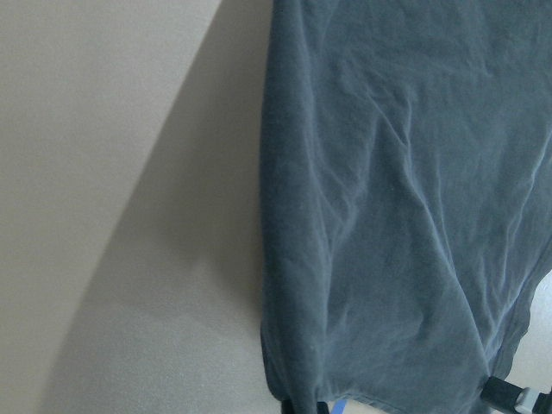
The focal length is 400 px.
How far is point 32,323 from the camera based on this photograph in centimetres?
16.2

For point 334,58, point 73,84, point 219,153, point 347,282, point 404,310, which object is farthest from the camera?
point 404,310

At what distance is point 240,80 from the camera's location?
197 mm

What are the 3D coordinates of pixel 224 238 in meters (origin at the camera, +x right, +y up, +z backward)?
(-0.026, -0.015, -0.203)

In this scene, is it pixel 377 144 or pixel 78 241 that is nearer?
pixel 78 241

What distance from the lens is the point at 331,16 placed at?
0.223 meters

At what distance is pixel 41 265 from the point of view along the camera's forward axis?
0.162 metres

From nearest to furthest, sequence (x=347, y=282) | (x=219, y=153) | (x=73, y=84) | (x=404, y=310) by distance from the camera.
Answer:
(x=73, y=84) → (x=219, y=153) → (x=347, y=282) → (x=404, y=310)

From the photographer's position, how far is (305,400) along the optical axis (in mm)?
150

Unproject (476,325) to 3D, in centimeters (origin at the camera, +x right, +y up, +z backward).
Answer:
(16.3, -9.5, -32.7)

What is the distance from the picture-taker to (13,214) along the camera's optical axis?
0.508 ft

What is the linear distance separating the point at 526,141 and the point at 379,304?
0.200 meters

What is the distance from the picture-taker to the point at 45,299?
16.4 centimetres

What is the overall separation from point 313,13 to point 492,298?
273 millimetres

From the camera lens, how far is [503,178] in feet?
1.066

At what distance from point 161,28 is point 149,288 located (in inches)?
4.62

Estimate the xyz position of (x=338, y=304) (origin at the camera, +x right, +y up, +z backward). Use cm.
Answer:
(3.8, -5.8, -24.5)

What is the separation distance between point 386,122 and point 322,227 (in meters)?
0.080

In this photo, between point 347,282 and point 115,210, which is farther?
point 347,282

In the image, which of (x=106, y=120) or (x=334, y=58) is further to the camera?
(x=334, y=58)

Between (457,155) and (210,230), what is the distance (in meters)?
0.195

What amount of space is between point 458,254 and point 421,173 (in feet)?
0.264

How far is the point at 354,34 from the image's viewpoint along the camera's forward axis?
0.760 feet
